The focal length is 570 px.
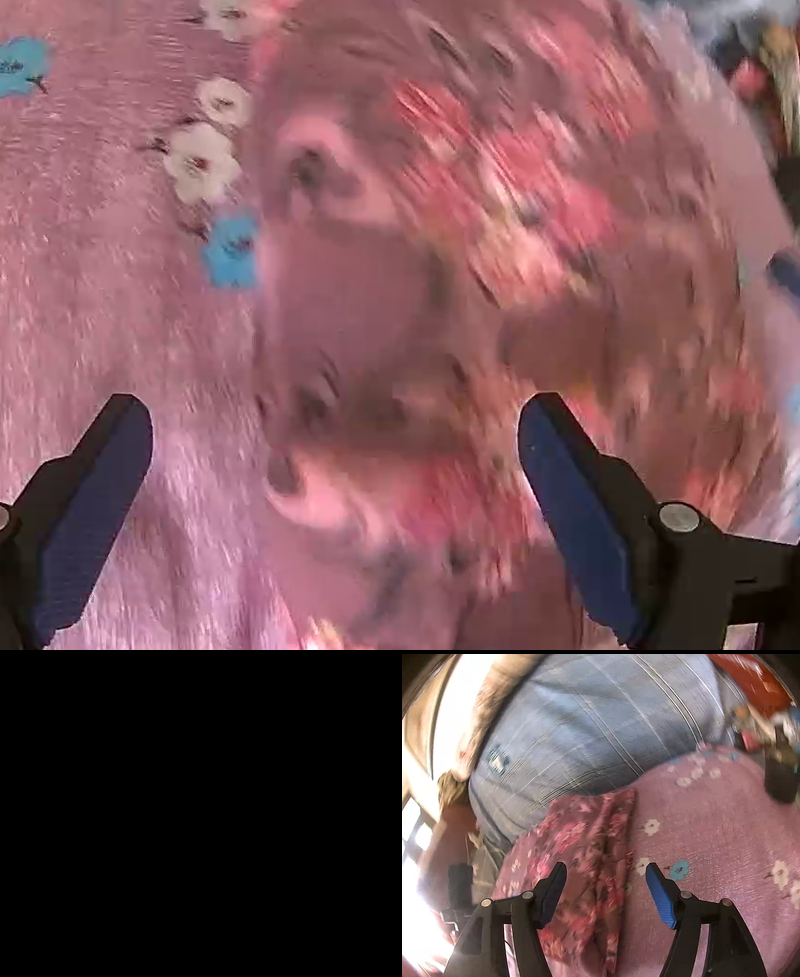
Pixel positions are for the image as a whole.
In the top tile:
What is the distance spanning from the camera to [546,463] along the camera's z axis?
0.103 m

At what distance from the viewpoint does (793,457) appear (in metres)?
0.283

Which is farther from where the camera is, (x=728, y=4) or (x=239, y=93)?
(x=728, y=4)

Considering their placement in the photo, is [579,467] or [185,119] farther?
[185,119]

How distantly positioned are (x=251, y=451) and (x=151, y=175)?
0.262 feet

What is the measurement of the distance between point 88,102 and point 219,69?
0.044 meters

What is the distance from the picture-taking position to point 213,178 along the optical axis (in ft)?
0.503

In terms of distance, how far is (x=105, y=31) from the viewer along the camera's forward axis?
0.468ft

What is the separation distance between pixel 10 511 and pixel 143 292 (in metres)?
0.080

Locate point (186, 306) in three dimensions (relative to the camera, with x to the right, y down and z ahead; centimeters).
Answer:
(-5.5, -0.4, 14.2)

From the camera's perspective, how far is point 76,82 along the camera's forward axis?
136 millimetres

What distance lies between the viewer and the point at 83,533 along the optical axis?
75 millimetres

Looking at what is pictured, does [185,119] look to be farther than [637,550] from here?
Yes

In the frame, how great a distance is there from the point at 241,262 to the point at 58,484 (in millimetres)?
88

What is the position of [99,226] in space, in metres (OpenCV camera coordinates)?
(-0.079, -0.025, 0.134)

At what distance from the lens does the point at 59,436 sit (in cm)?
11.6

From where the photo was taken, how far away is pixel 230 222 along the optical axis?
0.502ft

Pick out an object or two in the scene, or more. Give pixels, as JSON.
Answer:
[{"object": "small floral garment", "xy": [456, 234]}]
